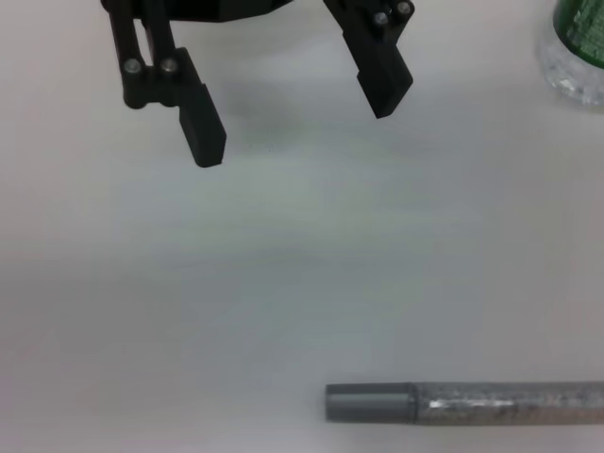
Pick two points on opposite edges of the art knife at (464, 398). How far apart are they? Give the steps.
Real span ≈ 1.5 cm
Edge pixels: (464, 382), (464, 424)
Span in the image = 424 − 382 = 42 px
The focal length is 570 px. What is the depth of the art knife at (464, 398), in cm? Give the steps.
Distance = focal length × real span / span in the image = 570 × 1.5 / 42 = 20.4 cm
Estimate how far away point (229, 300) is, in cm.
23.7
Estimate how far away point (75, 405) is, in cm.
21.9
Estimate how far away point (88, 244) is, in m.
0.25
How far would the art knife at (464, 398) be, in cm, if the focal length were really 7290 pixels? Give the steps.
Distance = focal length × real span / span in the image = 7290 × 1.5 / 42 = 260.4 cm
